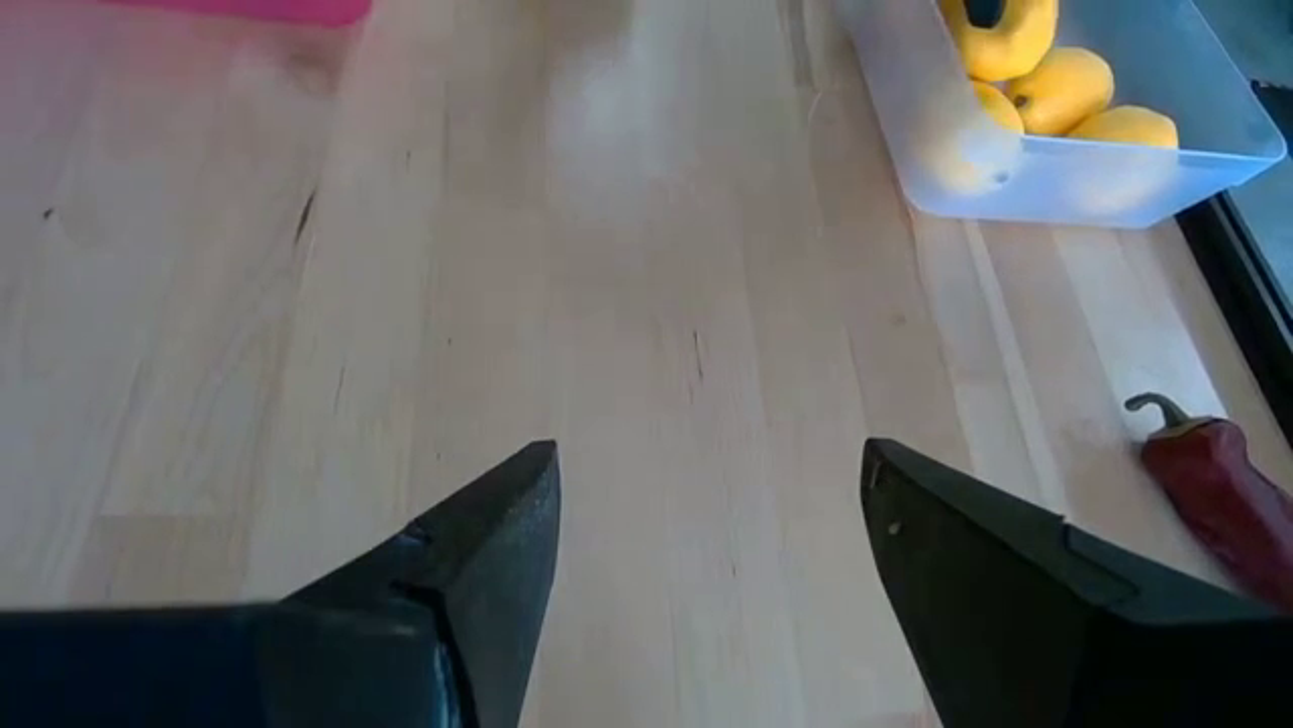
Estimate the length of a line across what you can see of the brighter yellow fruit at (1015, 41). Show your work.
True size ≈ 5.2 cm
Edge pixels: (954, 41), (1053, 41)
Size in the image = 1053 - 954 = 99 px
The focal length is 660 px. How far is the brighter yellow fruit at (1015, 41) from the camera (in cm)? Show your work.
Distance = focal length * true size / size in the image = 660 * 5.2 / 99 = 34.7 cm
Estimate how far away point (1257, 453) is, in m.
0.327
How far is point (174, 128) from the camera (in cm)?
27.2
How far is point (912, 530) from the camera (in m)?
0.088
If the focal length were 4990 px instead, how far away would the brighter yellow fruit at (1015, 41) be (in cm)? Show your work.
Distance = focal length * true size / size in the image = 4990 * 5.2 / 99 = 262.1 cm
